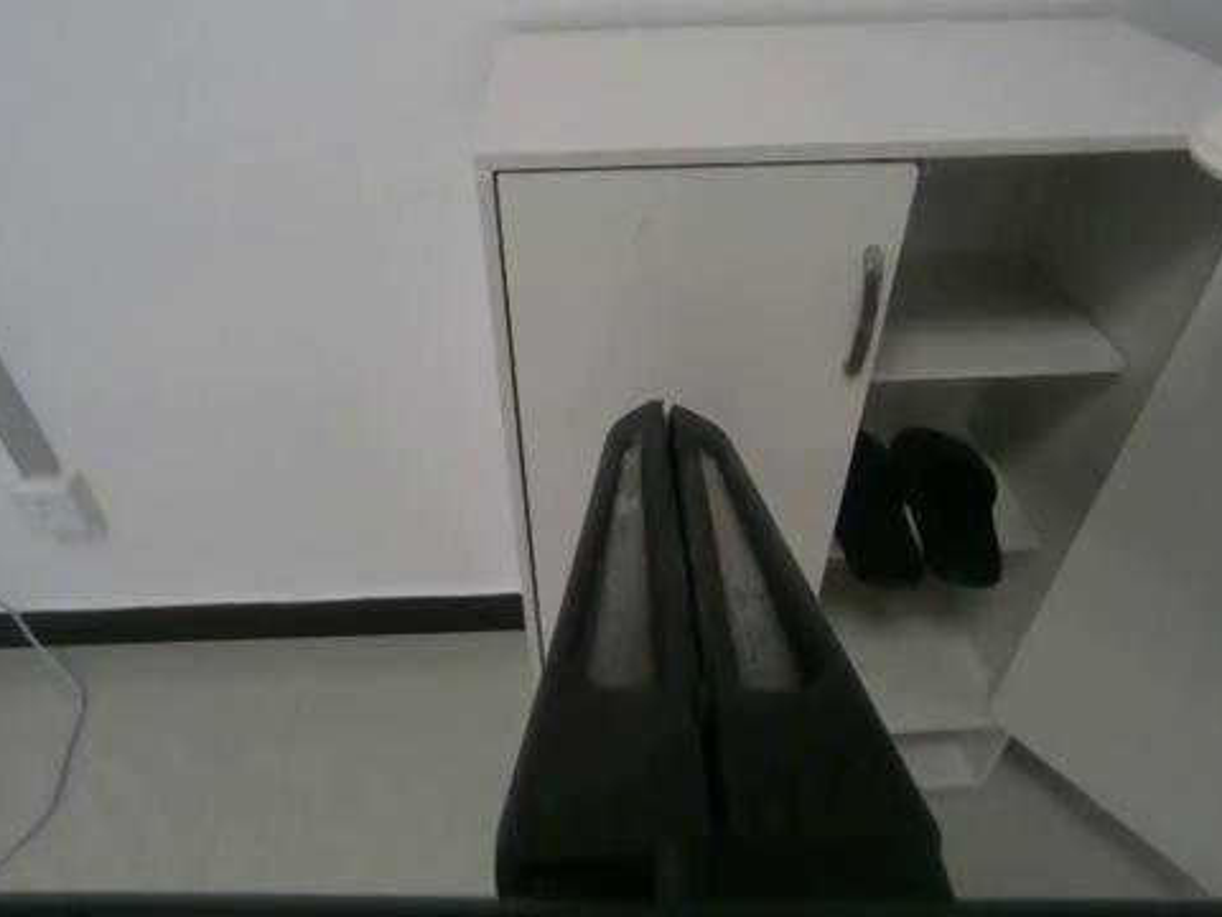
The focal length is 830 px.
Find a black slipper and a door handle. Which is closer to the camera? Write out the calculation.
Black slipper: pixel (948, 482), depth ≈ 95.3 cm
Door handle: pixel (874, 250), depth ≈ 58.2 cm
Compare the depths: 58.2 < 95.3
Answer: door handle
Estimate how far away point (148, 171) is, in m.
0.85
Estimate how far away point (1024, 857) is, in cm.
107.3
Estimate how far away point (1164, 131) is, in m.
0.54
